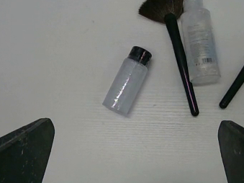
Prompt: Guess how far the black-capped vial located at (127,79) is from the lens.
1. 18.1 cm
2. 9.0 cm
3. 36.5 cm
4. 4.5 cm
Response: 3

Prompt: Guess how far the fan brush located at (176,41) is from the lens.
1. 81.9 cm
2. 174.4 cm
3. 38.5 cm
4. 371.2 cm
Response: 3

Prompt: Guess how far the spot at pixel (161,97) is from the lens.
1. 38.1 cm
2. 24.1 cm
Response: 1

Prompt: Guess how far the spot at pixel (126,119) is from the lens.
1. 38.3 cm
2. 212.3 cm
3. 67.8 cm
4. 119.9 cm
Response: 1

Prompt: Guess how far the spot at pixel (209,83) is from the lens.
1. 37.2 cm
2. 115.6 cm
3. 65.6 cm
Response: 1

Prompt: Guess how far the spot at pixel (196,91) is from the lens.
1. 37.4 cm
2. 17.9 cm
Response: 1

